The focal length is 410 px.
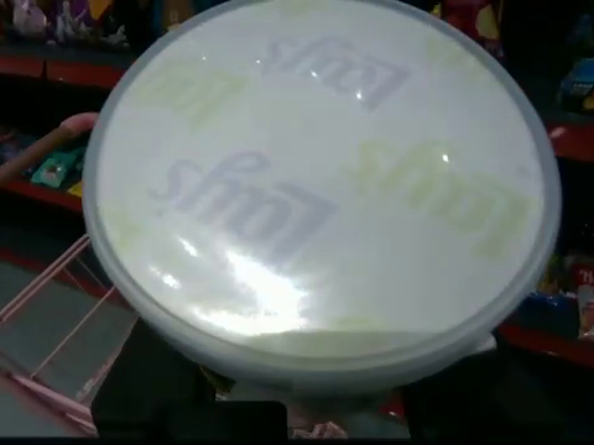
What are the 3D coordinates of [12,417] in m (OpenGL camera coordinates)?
(-0.899, -0.617, -1.193)

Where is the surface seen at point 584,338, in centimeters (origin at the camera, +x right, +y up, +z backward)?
(52.5, -21.2, -76.1)

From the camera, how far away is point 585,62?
518 mm

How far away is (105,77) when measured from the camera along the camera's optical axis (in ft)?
2.560

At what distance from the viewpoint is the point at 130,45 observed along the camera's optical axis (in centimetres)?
80.7

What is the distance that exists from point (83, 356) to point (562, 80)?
140.5cm

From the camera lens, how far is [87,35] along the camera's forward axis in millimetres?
816

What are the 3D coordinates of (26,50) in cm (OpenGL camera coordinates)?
(-61.6, 39.5, -87.8)

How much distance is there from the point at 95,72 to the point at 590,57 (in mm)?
823

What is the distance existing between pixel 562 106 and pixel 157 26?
26.91 inches

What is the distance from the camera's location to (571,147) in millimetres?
531

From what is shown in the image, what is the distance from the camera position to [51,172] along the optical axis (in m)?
1.163

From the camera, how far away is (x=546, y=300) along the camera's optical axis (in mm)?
794

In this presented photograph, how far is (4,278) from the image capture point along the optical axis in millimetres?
1492

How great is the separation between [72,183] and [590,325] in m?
1.283

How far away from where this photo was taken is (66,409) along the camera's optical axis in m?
0.468
